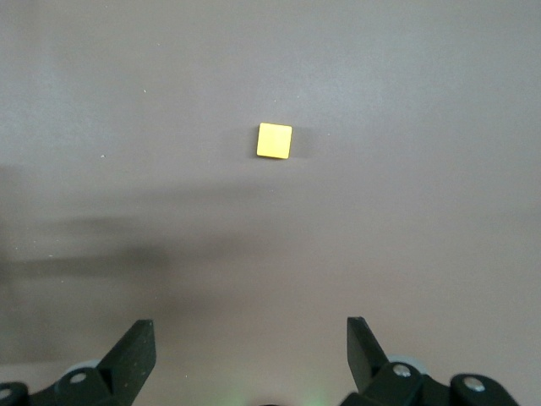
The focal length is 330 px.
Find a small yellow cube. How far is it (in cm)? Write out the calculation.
Pixel: (275, 135)
Opposite edges: (258, 138), (290, 142)
Size in the image = sqrt((290 - 258)**2 + (142 - 138)**2) = 32 px
True size ~ 5.2 cm
Distance = focal length * true size / size in the image = 330 * 5.2 / 32 = 53.6 cm
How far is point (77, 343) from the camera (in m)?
0.651
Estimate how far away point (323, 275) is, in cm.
61.0
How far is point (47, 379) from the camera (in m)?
0.669
